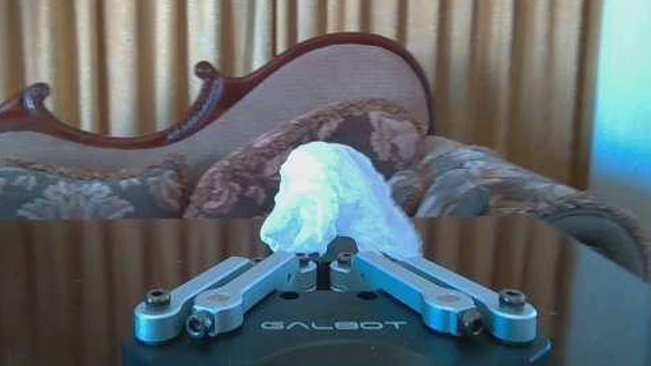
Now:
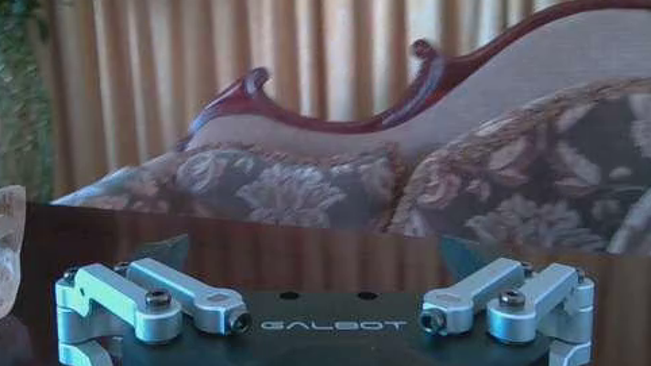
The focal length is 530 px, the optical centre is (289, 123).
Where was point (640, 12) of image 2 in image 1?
[374, 48]
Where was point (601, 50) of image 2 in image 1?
[348, 76]
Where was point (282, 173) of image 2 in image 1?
[68, 189]
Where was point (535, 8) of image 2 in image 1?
[298, 39]
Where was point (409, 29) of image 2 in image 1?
[190, 51]
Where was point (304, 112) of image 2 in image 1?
[85, 128]
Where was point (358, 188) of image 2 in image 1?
[147, 199]
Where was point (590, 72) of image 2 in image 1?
[340, 94]
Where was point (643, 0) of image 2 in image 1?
[376, 38]
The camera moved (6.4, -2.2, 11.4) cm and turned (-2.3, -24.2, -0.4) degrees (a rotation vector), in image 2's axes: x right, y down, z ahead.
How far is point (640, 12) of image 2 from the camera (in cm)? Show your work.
Same point in image 1: (374, 48)
Lens distortion: small
With the camera's turn undone = (374, 48) rotated by (2.3, 24.2, 0.4) degrees = (640, 12)
Parallax in x = 640 - 640 = 0 px, too small to triangulate
Depth by eye ≈ 143.2 cm
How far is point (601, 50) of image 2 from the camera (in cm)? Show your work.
Same point in image 1: (348, 76)
Lens distortion: small
With the camera's turn undone = (348, 76) rotated by (2.3, 24.2, 0.4) degrees = (603, 47)
Parallax in y = 47 - 50 = -3 px, too small to triangulate
Depth by eye ≈ 143.8 cm
